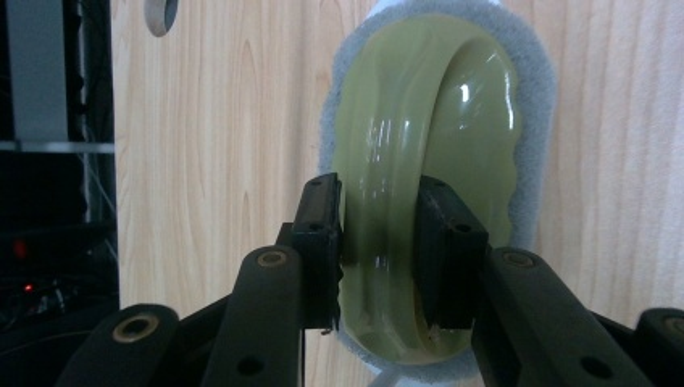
1. Roughly how far is the wooden table at (x=225, y=121) from the surface at (x=275, y=291) in the actual scene, in mm? Reply in plain English.
Looks like 202 millimetres.
2. Give the 3D distance separating the olive-green glossy handle at (x=391, y=181) and the surface at (x=508, y=104). Answer in mm. Reply in plain English.
45 millimetres or so.
3. Which one is closer to the lens, the wooden table at (x=225, y=121) or the surface at (x=528, y=258), in this image? Reply in plain English.
I'd say the surface at (x=528, y=258).
